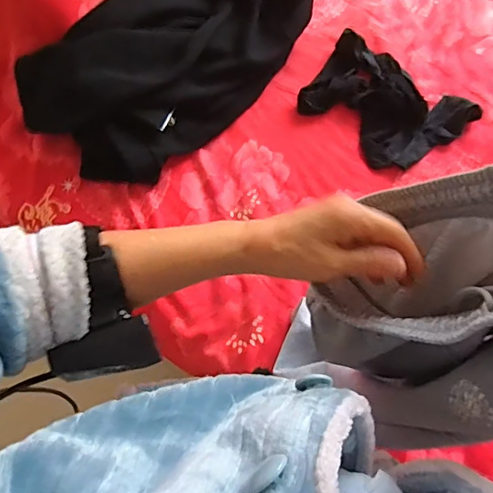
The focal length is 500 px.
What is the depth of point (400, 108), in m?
0.98
